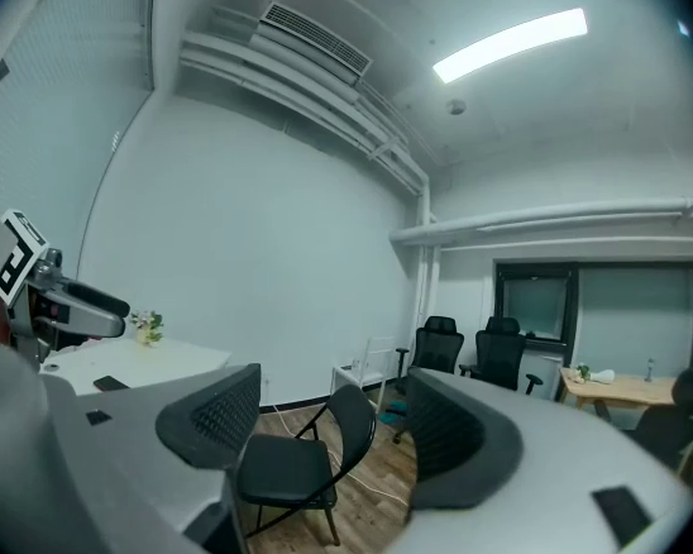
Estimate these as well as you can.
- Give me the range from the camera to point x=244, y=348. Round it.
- That's 1.4 metres.
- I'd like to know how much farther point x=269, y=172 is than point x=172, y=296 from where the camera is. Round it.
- Point x=269, y=172 is 0.4 metres farther back.
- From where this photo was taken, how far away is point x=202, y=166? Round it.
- Estimated at 1.1 metres.
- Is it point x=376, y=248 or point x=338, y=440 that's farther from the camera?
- Point x=376, y=248 is the farther one.
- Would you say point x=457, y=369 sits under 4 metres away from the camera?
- yep
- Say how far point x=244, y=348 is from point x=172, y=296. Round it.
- It comes to 0.7 metres.
